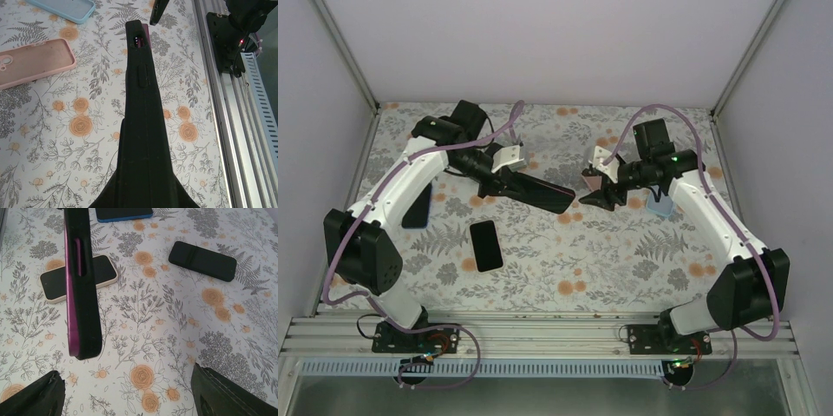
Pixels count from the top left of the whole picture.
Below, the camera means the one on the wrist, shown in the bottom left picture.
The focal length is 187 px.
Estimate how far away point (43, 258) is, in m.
0.41
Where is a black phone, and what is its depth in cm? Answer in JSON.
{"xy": [203, 260], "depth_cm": 41.9}
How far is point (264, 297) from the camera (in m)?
0.39
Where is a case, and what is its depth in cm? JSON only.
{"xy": [83, 281], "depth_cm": 9.1}
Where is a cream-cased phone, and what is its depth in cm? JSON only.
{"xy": [106, 273], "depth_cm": 38.5}
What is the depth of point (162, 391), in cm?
29.9
